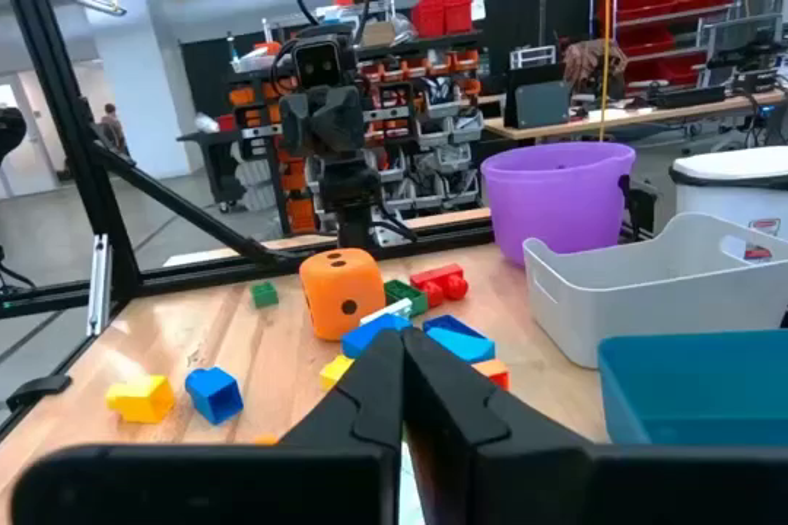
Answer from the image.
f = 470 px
Does a push to the left in the image carry the blue brick at pixel [210, 385] toward or away from the green brick at pixel [399, 290]?
a: toward b: away from
Answer: b
If the blue brick at pixel [210, 385] is the target, which direction of camera turn would correct the aim, left or right?
a: left b: right
Answer: a
